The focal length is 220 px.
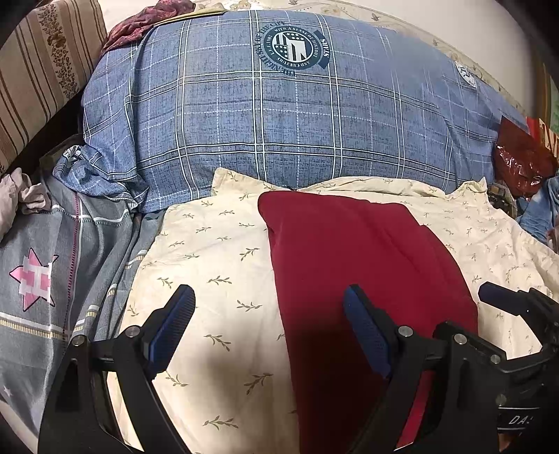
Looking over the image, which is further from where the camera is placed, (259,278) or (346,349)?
(259,278)

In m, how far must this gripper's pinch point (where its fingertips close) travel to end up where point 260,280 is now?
0.097

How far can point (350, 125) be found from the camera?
0.368 meters

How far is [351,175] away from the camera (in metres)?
0.399

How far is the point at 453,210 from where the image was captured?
0.338m

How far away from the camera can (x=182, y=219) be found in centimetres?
33.6

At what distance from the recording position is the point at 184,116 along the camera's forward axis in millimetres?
345

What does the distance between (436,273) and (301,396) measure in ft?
0.509

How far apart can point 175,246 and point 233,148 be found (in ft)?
0.669

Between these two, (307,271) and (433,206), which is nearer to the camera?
(307,271)

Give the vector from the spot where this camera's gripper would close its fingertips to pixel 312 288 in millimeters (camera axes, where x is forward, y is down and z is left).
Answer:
(18, 9, -31)

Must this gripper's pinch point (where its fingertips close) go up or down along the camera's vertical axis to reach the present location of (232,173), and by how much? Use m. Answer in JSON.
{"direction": "up", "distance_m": 0.133}

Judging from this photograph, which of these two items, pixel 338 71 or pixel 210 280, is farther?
pixel 338 71

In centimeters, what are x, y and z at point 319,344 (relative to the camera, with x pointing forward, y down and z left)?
(12.1, 7.4, -3.2)

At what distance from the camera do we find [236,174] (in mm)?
370

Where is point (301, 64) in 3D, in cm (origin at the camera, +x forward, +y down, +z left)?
(33.1, -32.5, -6.4)

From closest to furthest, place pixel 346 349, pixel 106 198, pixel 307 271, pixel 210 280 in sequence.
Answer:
1. pixel 346 349
2. pixel 307 271
3. pixel 210 280
4. pixel 106 198

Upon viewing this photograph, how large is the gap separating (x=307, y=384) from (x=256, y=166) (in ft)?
1.146

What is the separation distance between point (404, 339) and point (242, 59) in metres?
0.466

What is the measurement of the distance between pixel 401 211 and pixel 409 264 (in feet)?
0.252

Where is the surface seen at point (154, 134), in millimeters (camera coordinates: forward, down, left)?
(358, -188, 228)

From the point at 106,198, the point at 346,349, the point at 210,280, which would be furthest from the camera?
the point at 106,198

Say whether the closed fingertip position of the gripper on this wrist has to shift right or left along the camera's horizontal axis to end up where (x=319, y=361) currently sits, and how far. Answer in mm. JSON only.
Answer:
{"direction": "right", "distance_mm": 32}

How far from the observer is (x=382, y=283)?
14.9 cm

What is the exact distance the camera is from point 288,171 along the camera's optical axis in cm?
39.4

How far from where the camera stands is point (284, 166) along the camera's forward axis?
38.8 centimetres

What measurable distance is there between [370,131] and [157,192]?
454 millimetres
